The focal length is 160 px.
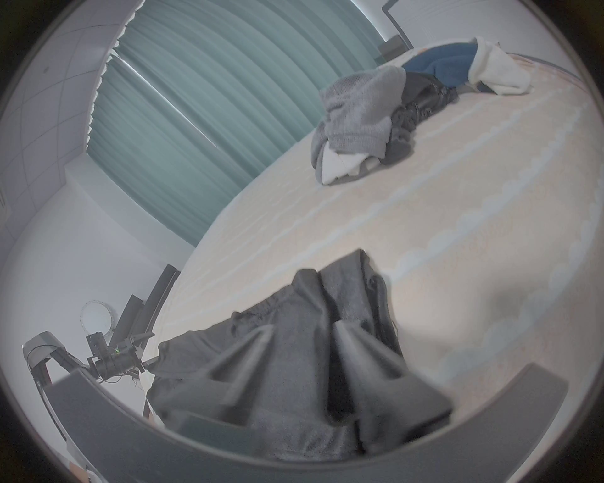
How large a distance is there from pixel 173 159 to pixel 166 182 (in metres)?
0.367

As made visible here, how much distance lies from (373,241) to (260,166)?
4.863ft

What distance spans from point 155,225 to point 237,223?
2394mm

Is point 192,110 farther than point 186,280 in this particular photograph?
Yes

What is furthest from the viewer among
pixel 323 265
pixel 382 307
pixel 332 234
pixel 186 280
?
pixel 186 280

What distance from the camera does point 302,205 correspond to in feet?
0.985

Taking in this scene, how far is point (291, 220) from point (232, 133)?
1.364m

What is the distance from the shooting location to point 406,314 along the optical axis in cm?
9.3

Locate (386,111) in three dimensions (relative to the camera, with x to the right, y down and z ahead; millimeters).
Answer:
(124, -190, 184)

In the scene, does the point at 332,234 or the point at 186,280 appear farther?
the point at 186,280

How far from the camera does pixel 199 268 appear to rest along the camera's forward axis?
61.2 centimetres

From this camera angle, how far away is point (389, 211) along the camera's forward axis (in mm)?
156

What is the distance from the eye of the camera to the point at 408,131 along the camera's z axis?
0.205 metres

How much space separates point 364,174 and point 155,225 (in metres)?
2.905

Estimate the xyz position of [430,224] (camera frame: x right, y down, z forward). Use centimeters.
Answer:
(10.9, -1.4, 11.7)

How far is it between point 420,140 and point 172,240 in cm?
293.1

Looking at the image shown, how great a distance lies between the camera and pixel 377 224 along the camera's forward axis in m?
0.158

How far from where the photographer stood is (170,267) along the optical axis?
1939 millimetres

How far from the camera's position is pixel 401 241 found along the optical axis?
12.8 centimetres

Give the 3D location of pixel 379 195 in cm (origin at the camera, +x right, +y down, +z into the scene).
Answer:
(9.2, -5.4, 18.0)

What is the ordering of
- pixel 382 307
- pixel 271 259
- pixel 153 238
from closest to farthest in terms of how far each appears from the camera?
pixel 382 307, pixel 271 259, pixel 153 238

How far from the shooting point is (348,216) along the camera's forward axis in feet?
0.642

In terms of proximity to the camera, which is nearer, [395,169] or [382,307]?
[382,307]
